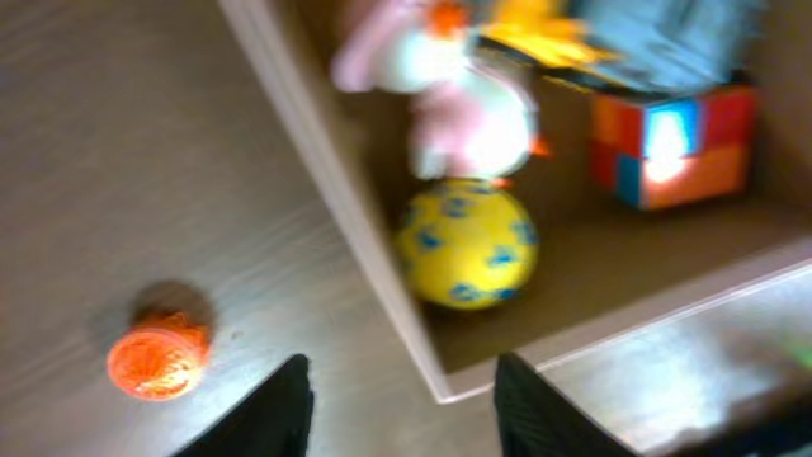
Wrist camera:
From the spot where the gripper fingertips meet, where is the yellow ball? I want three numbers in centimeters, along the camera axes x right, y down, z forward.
(2.7, -2.8, 8.7)

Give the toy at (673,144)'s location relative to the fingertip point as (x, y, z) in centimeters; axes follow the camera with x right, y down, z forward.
(12.4, -7.3, 9.4)

